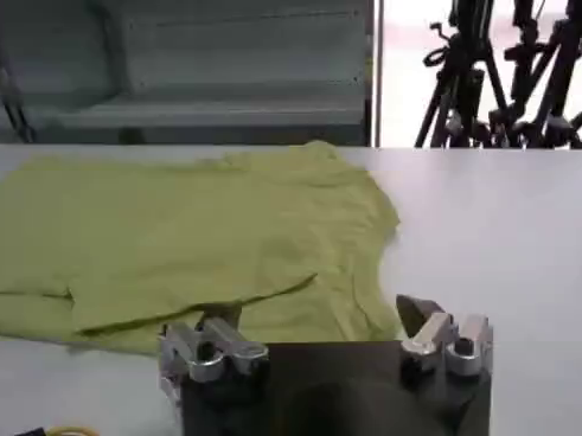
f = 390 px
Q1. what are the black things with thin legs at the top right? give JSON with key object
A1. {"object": "tripods"}

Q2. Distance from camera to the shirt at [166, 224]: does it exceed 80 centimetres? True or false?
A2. false

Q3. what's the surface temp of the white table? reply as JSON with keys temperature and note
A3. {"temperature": null, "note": "can't tell temperature from the photo"}

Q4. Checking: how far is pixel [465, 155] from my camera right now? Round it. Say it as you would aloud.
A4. forty-nine centimetres

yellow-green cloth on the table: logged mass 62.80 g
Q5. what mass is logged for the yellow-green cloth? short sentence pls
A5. The logged mass of the cloth is 62.80 g.

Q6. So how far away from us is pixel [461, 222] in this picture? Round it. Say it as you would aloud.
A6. thirty-five centimetres

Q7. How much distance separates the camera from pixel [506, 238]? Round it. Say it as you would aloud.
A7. thirty-two centimetres

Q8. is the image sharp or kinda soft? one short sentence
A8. It's kinda soft, with little fine detail visible.

